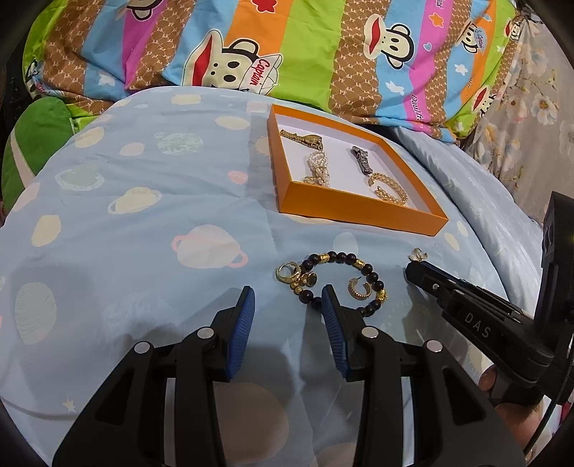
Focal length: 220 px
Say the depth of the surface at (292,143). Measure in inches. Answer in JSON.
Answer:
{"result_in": 10.8}
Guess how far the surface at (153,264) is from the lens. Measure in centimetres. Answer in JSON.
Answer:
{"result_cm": 11.8}
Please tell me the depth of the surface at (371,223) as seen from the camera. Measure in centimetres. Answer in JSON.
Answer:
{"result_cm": 20.3}
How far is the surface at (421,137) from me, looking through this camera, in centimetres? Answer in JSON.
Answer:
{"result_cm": 51.6}
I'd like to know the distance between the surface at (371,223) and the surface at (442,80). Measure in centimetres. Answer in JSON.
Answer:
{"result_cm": 85.4}
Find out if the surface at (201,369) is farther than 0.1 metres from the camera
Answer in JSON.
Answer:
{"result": false}
